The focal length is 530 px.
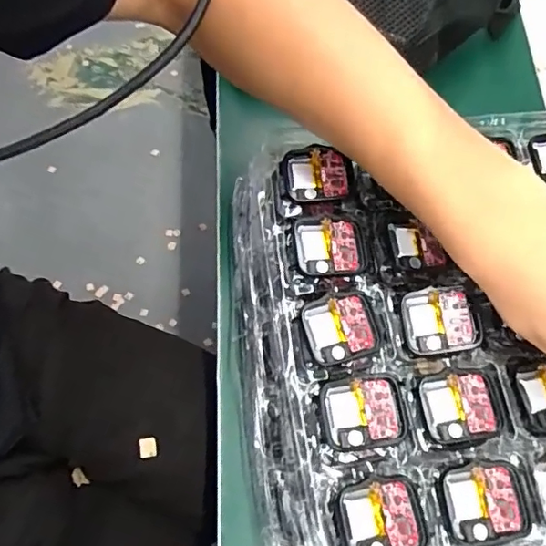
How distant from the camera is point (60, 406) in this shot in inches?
18.36

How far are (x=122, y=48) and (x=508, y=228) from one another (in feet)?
4.367

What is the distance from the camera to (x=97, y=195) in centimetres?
122.9

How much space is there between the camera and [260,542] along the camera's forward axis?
350 mm

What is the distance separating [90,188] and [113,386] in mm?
871

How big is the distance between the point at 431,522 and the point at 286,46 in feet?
0.831

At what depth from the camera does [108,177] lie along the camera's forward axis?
1243 mm

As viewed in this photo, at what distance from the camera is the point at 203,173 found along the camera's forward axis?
4.071 feet

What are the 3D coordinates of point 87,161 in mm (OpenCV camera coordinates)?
(-439, -263, 1250)

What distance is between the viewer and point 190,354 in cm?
52.1

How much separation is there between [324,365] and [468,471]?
0.092m

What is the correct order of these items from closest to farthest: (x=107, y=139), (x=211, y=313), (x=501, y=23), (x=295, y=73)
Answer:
(x=295, y=73)
(x=501, y=23)
(x=211, y=313)
(x=107, y=139)

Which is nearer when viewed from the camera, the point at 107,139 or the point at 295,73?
the point at 295,73

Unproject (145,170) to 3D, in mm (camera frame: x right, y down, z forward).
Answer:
(-302, -242, 1253)

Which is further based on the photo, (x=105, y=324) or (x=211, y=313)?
(x=211, y=313)

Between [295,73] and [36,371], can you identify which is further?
[36,371]

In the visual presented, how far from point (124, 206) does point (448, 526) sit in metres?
1.093

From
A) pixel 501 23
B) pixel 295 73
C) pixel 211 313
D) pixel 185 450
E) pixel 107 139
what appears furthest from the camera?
pixel 107 139

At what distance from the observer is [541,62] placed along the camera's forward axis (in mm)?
495

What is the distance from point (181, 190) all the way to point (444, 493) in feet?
3.461

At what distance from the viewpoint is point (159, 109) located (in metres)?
1.292

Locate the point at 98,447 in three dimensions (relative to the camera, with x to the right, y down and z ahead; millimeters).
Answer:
(-155, 155, 469)

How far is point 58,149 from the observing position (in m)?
1.244
